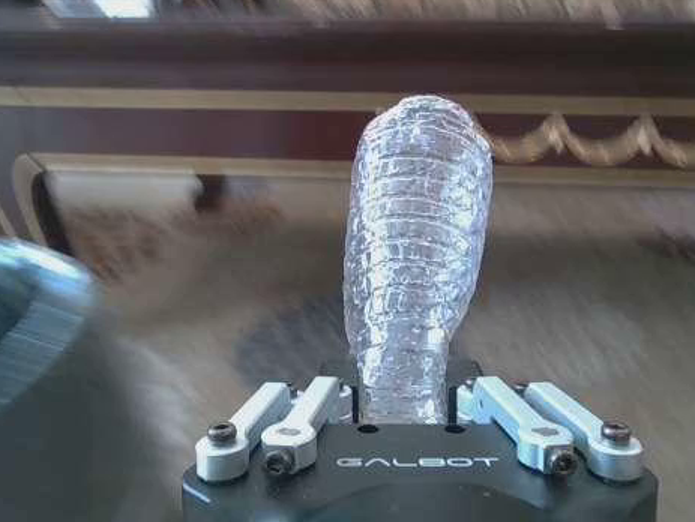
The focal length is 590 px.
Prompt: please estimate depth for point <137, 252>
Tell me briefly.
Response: It's 135.0 cm away.

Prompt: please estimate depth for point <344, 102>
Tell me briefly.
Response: It's 74.5 cm away.

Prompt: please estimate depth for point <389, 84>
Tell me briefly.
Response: It's 72.7 cm away.

